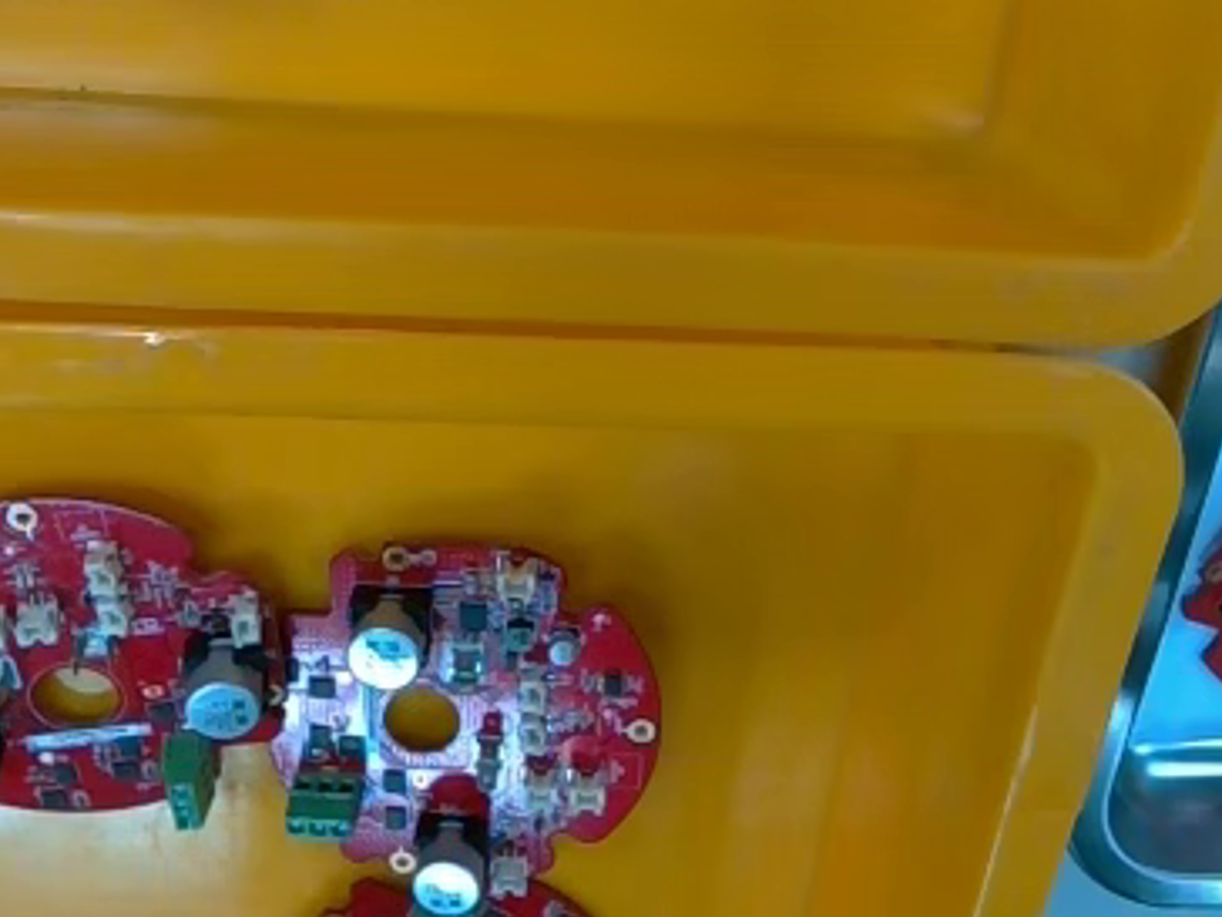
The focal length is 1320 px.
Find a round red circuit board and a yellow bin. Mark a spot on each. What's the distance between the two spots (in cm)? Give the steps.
Round red circuit board: at (552, 720), depth ≈ 29.6 cm
Yellow bin: at (887, 660), depth ≈ 30.1 cm
Offset across the image ≈ 7.8 cm
Depth offset = 30.1 - 29.6 = 0.5 cm
Straight-line distance = √(offset across the image² + depth offset²) = √(7.8² + 0.5²) = 7.8 cm
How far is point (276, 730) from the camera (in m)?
0.302
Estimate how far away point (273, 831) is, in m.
0.319
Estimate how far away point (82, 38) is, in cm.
24.6
